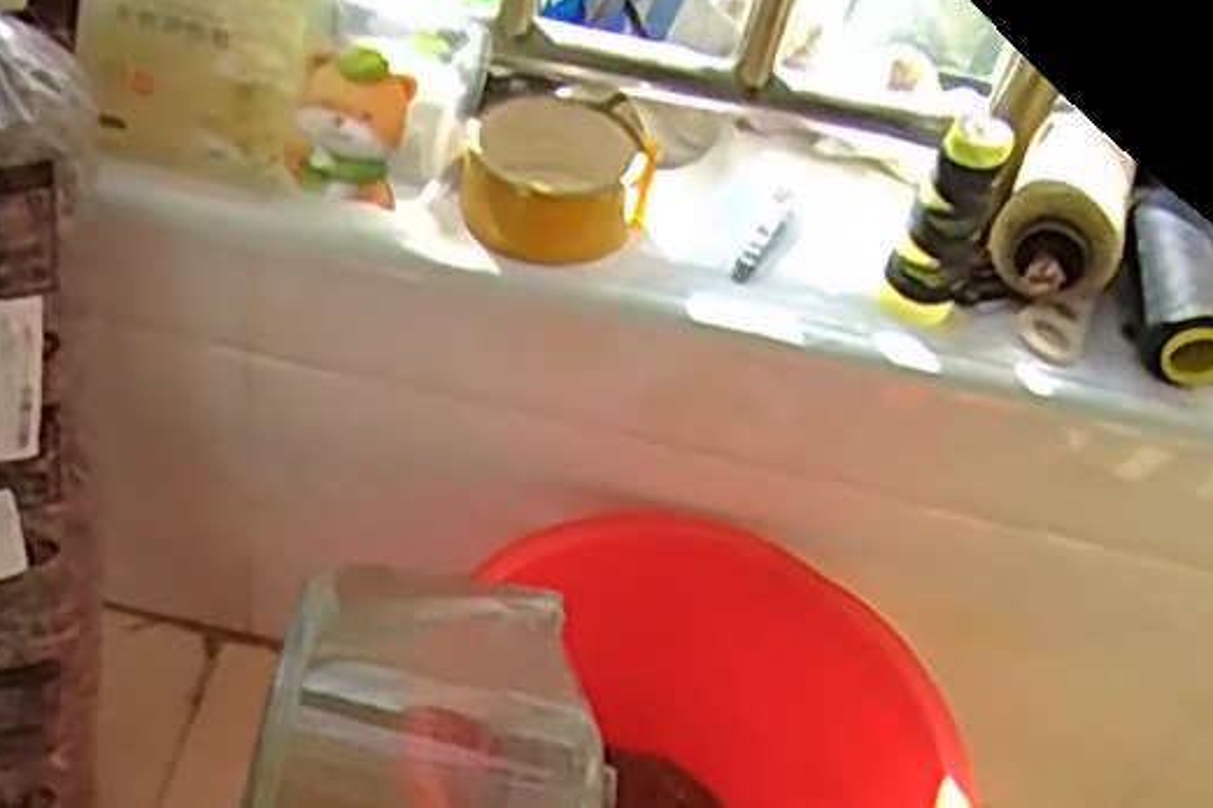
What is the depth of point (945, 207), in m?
0.697
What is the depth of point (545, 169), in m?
0.747
